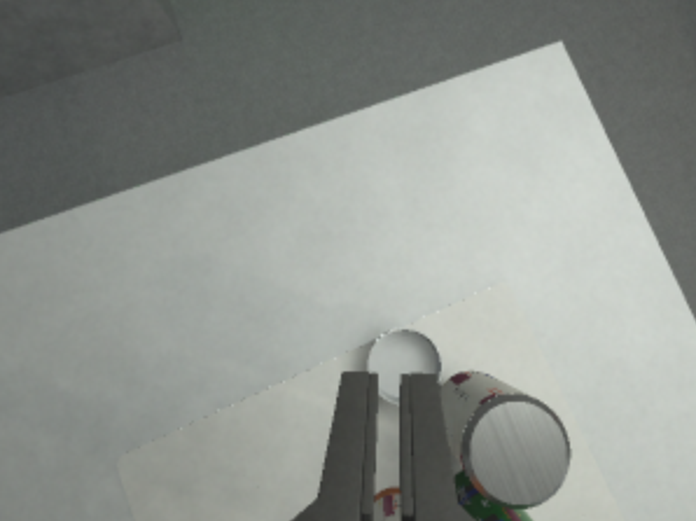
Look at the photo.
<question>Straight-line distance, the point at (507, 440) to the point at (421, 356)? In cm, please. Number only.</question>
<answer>13.0</answer>
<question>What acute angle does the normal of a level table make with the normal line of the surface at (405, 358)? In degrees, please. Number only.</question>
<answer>0</answer>
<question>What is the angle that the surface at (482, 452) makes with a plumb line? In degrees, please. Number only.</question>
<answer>88</answer>
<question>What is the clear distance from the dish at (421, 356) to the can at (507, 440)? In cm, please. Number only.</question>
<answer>0.7</answer>
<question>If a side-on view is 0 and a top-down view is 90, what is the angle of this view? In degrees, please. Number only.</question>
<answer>83</answer>
